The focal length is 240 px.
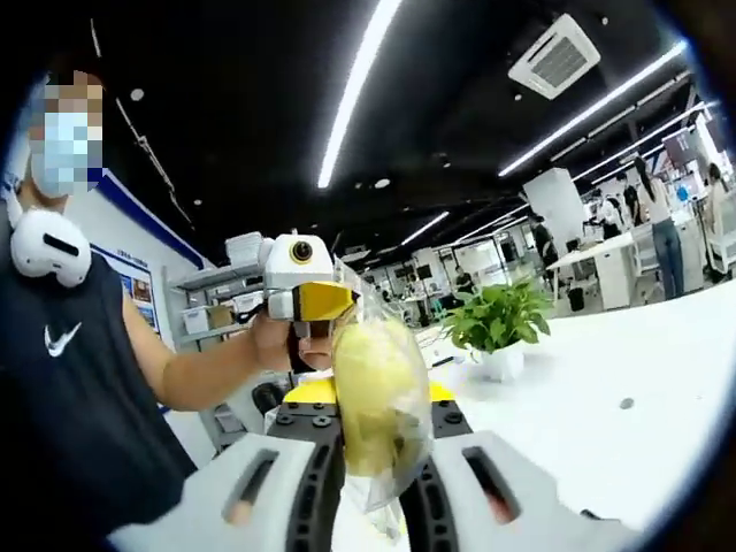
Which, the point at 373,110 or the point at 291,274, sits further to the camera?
the point at 373,110

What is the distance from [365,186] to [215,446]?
3889 millimetres

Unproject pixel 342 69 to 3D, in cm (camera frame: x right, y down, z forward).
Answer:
(-22.0, -155.5, 138.0)

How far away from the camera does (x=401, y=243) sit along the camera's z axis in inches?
230.34

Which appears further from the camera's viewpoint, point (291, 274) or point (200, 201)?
point (200, 201)

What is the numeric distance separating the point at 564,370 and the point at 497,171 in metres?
4.211

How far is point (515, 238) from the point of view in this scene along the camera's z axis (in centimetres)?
498.4

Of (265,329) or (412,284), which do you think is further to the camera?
(412,284)

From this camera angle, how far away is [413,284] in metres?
5.787

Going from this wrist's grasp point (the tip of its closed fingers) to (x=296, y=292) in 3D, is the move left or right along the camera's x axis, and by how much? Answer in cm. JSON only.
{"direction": "left", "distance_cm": 6.6}

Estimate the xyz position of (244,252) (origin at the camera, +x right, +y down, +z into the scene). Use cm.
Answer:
(-129.1, -19.2, 224.1)

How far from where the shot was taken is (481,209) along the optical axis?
526.7 cm

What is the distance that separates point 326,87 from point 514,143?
9.630 feet

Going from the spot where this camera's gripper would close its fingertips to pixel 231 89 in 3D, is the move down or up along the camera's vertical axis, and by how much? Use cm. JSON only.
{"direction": "up", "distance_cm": 143.0}

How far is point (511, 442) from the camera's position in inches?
14.11

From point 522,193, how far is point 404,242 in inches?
125.56

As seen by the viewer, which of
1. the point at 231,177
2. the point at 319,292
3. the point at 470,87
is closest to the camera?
the point at 319,292

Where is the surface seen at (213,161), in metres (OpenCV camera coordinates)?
(-1.598, -1.115, 1.900)

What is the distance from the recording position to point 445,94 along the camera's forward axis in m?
1.870

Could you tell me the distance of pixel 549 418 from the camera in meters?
0.362

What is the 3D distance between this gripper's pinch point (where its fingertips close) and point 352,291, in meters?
0.050

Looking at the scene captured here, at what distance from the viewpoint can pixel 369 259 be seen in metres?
5.976

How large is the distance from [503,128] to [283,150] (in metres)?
2.789

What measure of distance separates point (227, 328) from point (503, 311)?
2.122 meters

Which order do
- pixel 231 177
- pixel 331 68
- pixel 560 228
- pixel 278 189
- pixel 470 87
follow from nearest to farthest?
pixel 331 68 < pixel 470 87 < pixel 231 177 < pixel 278 189 < pixel 560 228

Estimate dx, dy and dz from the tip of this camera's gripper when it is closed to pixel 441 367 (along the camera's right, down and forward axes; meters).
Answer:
(0.310, 0.384, 0.885)

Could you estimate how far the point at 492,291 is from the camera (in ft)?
2.071
